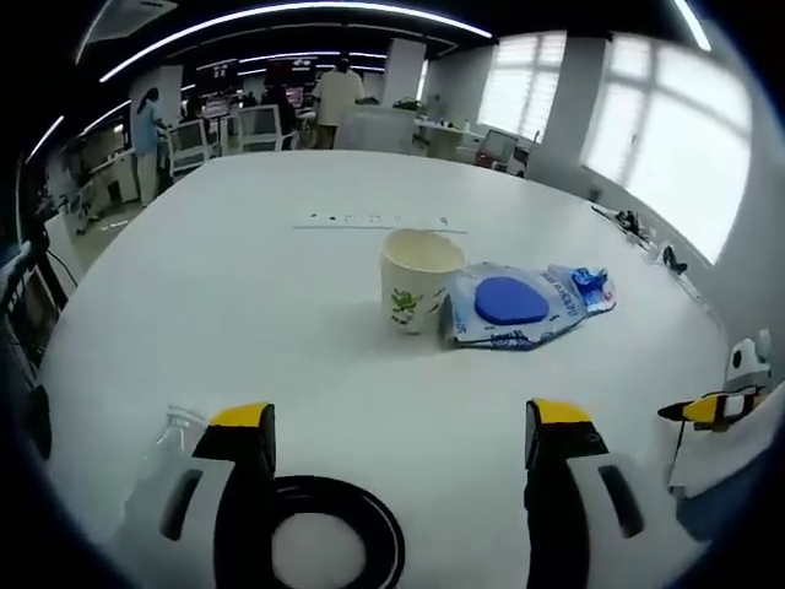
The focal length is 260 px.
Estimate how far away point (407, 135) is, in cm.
132.6
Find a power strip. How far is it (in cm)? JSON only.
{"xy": [445, 223], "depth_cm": 44.7}
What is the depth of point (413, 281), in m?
0.200
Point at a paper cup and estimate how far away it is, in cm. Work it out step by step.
Position in the image: (418, 258)
Edges: (388, 316), (435, 234)
Span in pixels = √((435 − 388)² + (316 − 234)²) = 95 px
Real span ≈ 8.7 cm
Depth = focal length × real span ÷ span in pixels = 260 × 8.7 ÷ 95 = 23.8 cm
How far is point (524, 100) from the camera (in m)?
2.503
